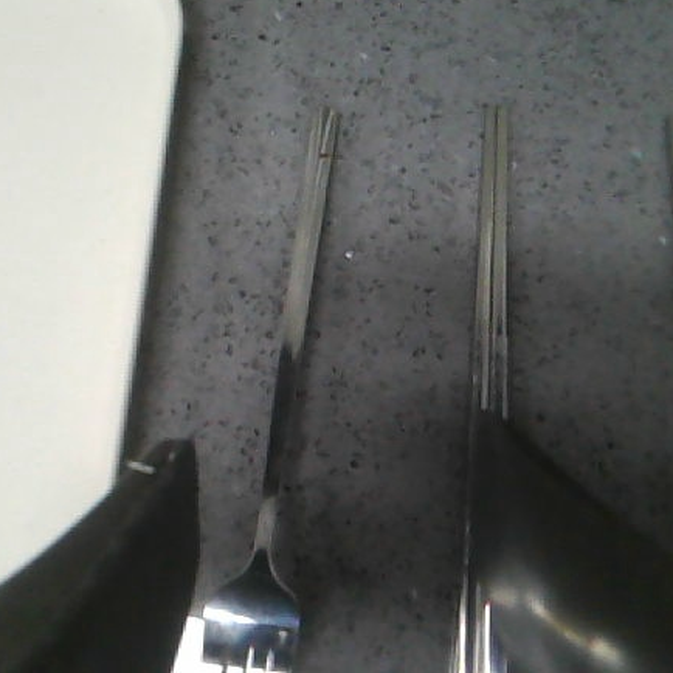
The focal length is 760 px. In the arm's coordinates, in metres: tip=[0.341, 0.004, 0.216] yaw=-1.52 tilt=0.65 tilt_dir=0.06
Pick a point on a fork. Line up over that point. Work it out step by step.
Fork: at (253, 614)
Going straight down, the gripper lands at: (347, 501)
Gap right in the image ≈ -0.025 m
Gap up in the image ≈ -0.028 m
Image right, in the arm's axes = (cos(yaw), sin(yaw)) = (cos(-1.52), sin(-1.52)) = (0.051, -0.999)
Image up, in the arm's axes = (-sin(yaw), cos(yaw)) = (0.999, 0.051)
Move = gap right · image right + gap up · image up = -0.025 · (0.051, -0.999) + (-0.028) · (0.999, 0.051) = (-0.029, 0.024) m
Goal = tip + move = (0.341, 0.004) + (-0.029, 0.024) = (0.312, 0.028) m
Distance to move = √((-0.029)² + 0.024²) = 0.038 m
Lined up before moving (within 0.02 m)? 0.038 ≥ 0.02, so no
